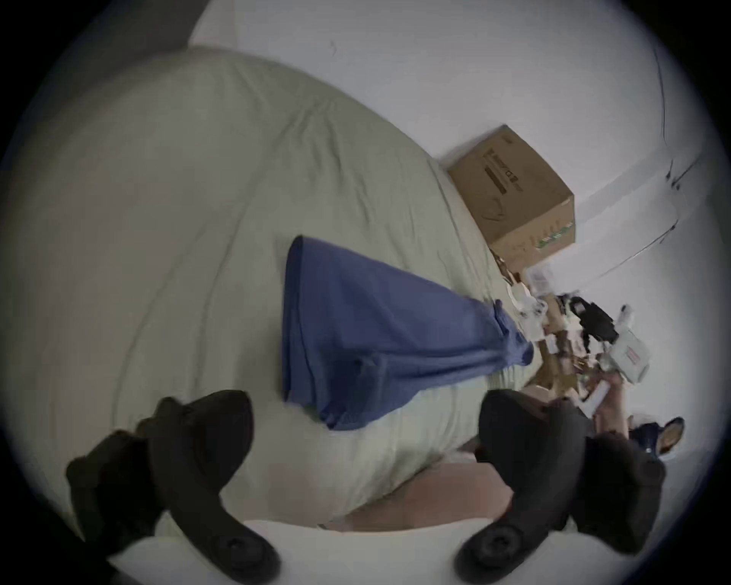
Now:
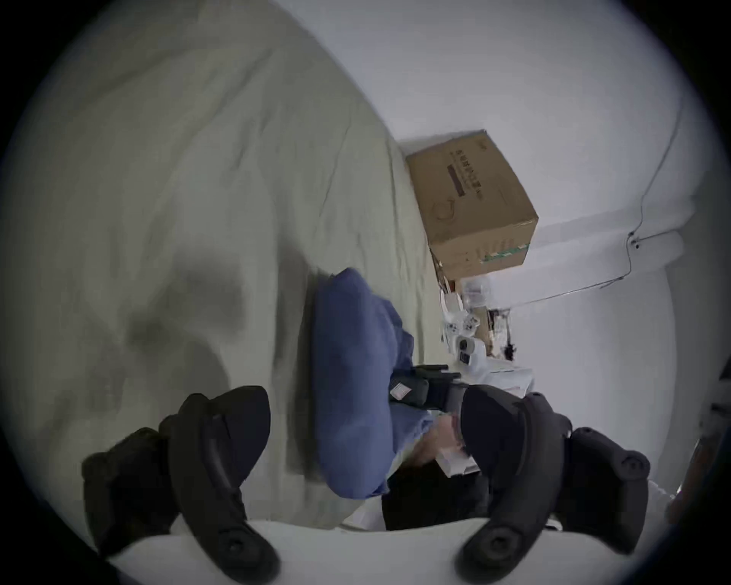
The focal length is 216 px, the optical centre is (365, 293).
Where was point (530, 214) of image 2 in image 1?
[566, 193]
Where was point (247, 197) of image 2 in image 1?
[382, 243]
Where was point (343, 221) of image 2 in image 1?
[426, 244]
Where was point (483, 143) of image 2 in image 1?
[508, 137]
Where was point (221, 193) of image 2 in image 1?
[372, 243]
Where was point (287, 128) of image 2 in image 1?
[377, 192]
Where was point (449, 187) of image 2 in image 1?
[491, 188]
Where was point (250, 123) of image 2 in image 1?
[362, 197]
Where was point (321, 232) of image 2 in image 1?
[418, 254]
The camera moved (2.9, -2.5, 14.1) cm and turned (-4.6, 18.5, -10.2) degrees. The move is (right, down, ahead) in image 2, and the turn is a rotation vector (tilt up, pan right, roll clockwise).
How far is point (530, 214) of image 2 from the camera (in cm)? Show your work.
Same point in image 1: (566, 193)
Lens distortion: too large to triangulate
Estimated depth: about 67.5 cm
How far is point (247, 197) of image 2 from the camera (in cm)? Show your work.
Same point in image 1: (382, 243)
Lens distortion: too large to triangulate
Estimated depth: about 12.7 cm
